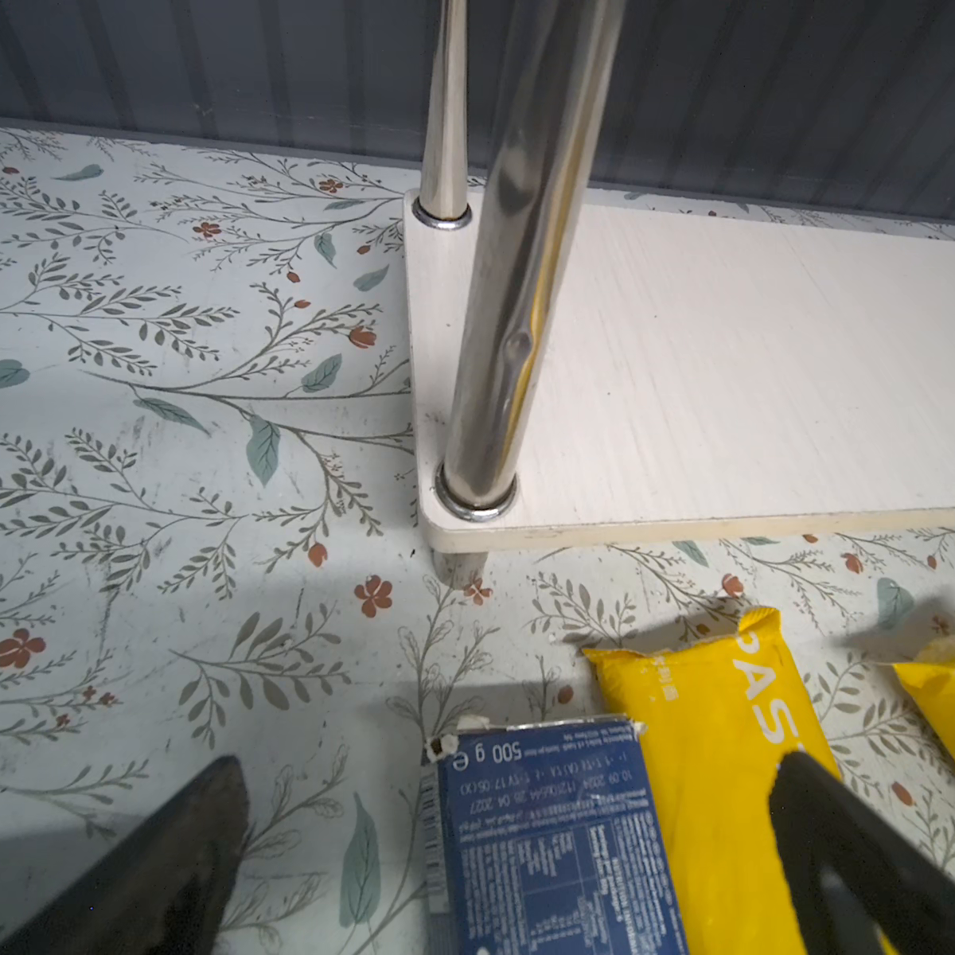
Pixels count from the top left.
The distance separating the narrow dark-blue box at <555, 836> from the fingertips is 0.09 m.
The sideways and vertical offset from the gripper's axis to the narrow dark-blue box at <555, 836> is 0.01 m right and 0.08 m down.
